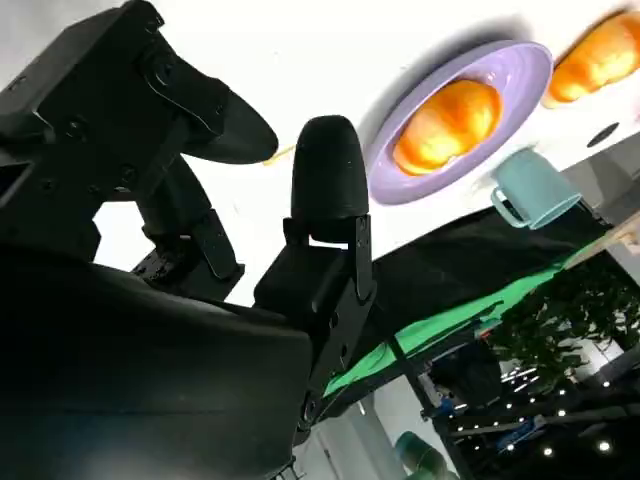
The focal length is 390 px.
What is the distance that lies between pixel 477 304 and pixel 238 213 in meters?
0.841

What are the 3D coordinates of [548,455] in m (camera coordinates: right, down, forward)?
(2.807, 2.613, 4.778)

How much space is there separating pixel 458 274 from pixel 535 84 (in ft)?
2.230

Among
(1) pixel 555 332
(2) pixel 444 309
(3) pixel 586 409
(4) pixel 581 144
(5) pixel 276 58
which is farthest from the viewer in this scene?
(3) pixel 586 409

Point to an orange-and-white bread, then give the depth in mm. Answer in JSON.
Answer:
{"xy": [447, 126], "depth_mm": 317}

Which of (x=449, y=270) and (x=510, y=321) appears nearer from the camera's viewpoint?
(x=449, y=270)

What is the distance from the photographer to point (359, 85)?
280mm

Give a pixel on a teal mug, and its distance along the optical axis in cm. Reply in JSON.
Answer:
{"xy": [536, 194], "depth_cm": 52.9}

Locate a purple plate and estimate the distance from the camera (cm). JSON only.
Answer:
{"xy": [519, 69], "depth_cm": 34.9}

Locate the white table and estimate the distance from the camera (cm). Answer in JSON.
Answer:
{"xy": [330, 59], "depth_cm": 24.8}

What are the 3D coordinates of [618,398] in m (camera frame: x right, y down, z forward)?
(3.469, 1.804, 4.519)

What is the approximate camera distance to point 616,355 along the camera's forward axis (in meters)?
3.856

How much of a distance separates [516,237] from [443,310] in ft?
0.954

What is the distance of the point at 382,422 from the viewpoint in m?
1.759

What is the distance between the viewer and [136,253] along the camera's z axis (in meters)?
0.319

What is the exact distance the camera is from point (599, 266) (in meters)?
3.397

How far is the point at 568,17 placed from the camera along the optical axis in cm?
33.6

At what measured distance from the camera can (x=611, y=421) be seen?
14.825 ft

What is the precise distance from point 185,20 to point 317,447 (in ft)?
6.366

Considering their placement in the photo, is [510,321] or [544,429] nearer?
[510,321]

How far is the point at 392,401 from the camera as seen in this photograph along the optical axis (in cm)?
178.8
